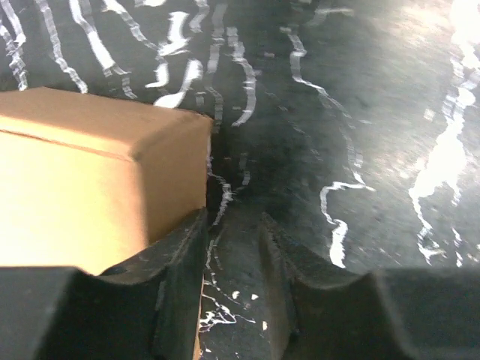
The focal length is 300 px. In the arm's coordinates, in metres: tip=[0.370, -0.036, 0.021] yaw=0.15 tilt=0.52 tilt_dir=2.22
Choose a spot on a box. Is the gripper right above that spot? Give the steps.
Box: at (102, 174)
Where the gripper would land: (234, 212)
Gap right in the picture: about -0.037 m
Gap up in the picture: about 0.037 m
Picture right, in the arm's axes = (cos(yaw), sin(yaw)) = (cos(0.15), sin(0.15)) = (0.989, 0.149)
Picture up, in the arm's axes = (-sin(yaw), cos(yaw)) = (-0.149, 0.989)
Move = gap right * picture right + gap up * picture up = -0.037 * (0.989, 0.149) + 0.037 * (-0.149, 0.989) = (-0.042, 0.031) m
Goal = tip + move = (0.370, -0.036) + (-0.042, 0.031) = (0.328, -0.005) m
Length of the move = sqrt((-0.042)^2 + 0.031^2) = 0.052 m
Lined up (within 0.02 m)? 0.052 >= 0.02, so no
